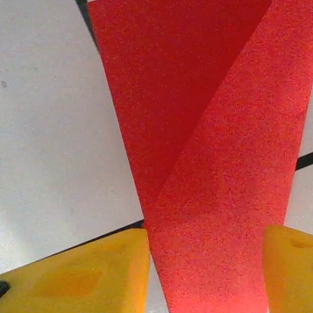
Q: Say the move that gets the fingers lined up with the bright red folded paper plane at <215, 124>.
A: Move 4 mm right and 19 mm up.
Q: What's the remaining forward stroke to the bright red folded paper plane at <215, 124>?
A: That'd be 34 mm.
